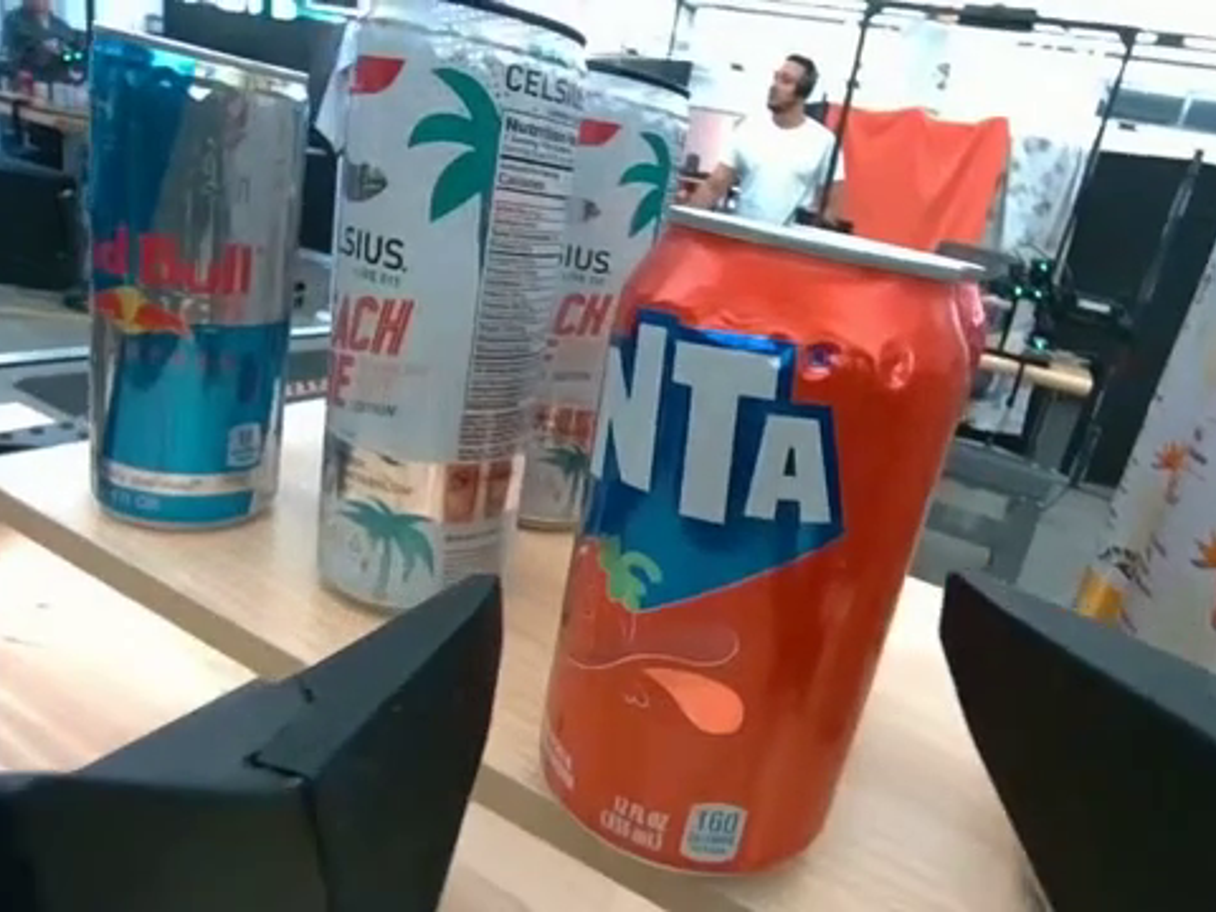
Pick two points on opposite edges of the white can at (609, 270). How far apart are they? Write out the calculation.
True size ≈ 15.3 cm
Opposite edges: (568, 527), (641, 74)
Size in the image = √((641 - 568)² + (527 - 74)²) = 459 px
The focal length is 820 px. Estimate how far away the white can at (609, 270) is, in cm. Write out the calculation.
Depth = focal length × true size / size in the image = 820 × 15.3 / 459 = 27.3 cm
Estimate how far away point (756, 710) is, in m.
0.14
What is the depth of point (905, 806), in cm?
19.3
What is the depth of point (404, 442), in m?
0.21
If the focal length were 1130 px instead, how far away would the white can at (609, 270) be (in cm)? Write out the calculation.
Depth = focal length × true size / size in the image = 1130 × 15.3 / 459 = 37.7 cm
